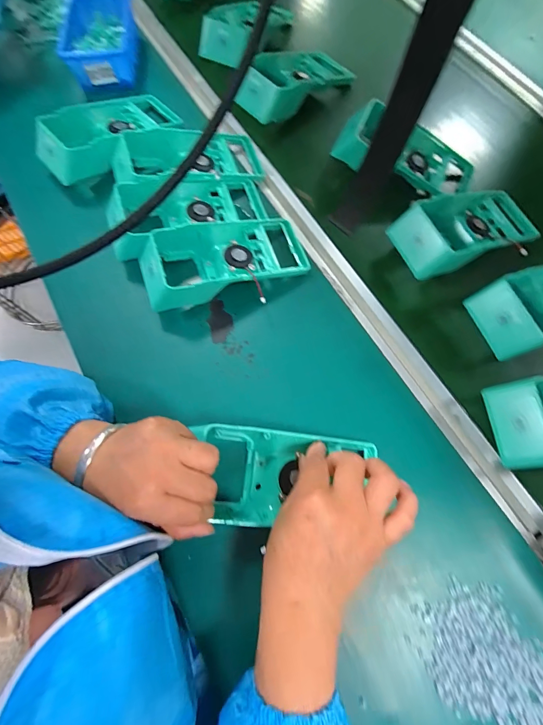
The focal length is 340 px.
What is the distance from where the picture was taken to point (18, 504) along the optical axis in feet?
0.68

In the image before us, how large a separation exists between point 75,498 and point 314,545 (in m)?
0.17

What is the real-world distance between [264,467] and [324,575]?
4.62 inches

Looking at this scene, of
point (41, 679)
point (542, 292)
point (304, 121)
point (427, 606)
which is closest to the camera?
point (41, 679)

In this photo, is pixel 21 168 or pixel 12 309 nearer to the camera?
pixel 21 168

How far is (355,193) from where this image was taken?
1.480 ft

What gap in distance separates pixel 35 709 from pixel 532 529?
15.64 inches

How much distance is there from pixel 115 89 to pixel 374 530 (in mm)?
680

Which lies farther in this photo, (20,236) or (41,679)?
(20,236)

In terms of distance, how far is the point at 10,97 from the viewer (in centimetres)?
61.1

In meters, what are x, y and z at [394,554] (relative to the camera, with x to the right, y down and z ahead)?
(0.116, 0.179, 0.315)

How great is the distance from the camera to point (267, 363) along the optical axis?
0.38m

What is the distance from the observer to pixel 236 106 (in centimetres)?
48.4

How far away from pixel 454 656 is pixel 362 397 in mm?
232

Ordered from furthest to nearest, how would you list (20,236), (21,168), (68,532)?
(20,236) > (21,168) > (68,532)

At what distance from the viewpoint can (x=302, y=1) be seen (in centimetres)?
95.0

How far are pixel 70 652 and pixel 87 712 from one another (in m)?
0.03

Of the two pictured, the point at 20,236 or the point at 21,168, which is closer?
the point at 21,168

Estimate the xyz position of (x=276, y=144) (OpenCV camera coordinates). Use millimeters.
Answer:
(7, -330, 506)

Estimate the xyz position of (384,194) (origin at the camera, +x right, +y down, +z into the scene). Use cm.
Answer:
(15.6, -23.1, 45.7)

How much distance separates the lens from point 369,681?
0.936ft

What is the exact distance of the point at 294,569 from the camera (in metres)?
0.23

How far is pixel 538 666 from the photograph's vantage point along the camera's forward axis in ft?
0.93
